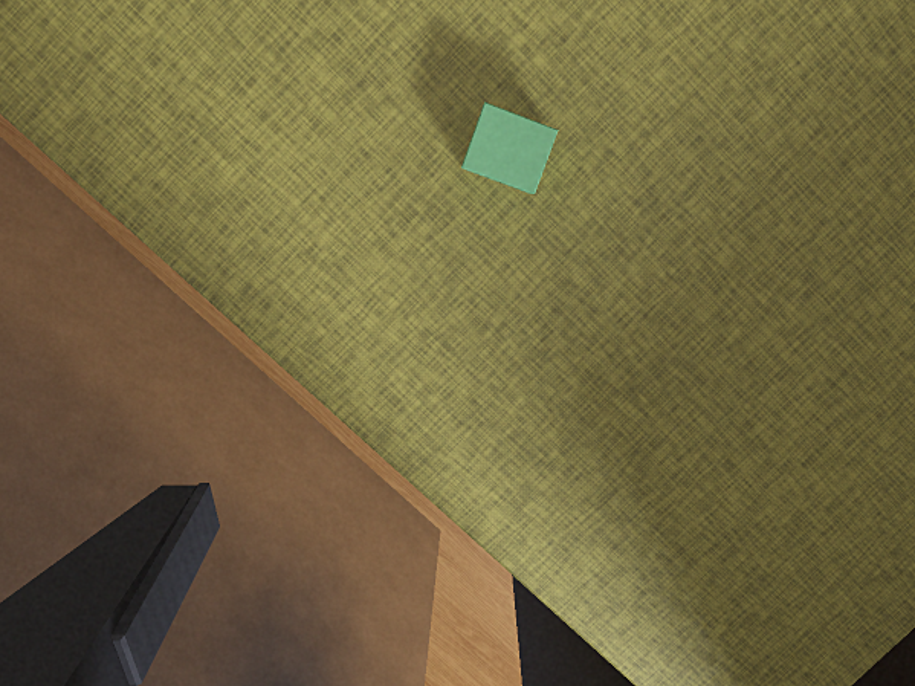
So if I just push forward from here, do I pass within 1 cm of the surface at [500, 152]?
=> No.
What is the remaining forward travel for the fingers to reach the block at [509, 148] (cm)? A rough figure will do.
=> 25 cm.
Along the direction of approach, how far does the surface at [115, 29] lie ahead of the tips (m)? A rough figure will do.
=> 0.29 m.
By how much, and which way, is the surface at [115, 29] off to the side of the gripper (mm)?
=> 207 mm to the left.
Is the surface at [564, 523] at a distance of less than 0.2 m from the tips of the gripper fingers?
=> No.
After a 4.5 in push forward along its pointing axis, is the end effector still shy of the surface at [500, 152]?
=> Yes.
